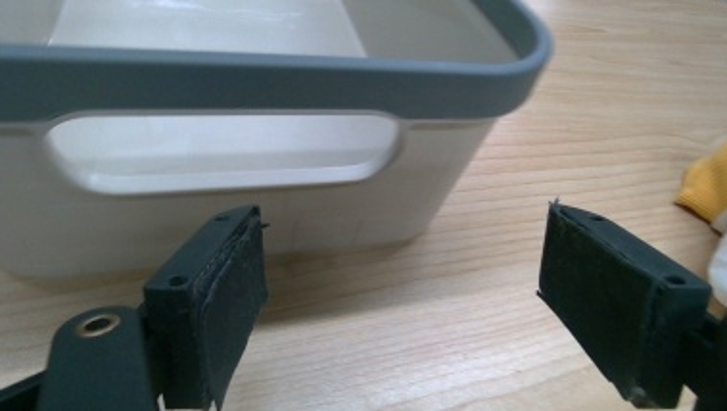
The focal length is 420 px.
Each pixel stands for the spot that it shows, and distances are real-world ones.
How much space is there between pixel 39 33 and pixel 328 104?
0.673 feet

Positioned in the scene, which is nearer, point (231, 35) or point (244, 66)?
point (244, 66)

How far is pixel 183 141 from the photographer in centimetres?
19.7

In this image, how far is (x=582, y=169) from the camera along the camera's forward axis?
24.7 centimetres

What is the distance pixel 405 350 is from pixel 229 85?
108 millimetres

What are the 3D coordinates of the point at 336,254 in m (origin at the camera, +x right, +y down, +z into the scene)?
(-0.011, 0.020, 0.172)

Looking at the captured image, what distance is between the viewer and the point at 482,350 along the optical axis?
0.513 feet

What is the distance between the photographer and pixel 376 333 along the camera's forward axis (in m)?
0.15

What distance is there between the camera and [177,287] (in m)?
0.06

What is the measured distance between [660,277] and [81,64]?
0.11 m

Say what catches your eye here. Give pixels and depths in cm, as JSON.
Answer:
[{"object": "grey-rimmed white bin", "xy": [240, 150], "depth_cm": 20.1}]

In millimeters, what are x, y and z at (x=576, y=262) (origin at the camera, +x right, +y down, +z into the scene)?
(44, 12, 87)

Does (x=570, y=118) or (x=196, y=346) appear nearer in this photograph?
(x=196, y=346)

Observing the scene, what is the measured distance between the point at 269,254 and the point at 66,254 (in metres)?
0.07

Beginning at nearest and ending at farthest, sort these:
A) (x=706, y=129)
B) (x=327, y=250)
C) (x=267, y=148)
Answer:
(x=327, y=250)
(x=267, y=148)
(x=706, y=129)

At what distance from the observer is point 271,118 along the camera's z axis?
0.721ft

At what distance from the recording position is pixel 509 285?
0.587 ft

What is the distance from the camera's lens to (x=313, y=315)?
15.2 centimetres
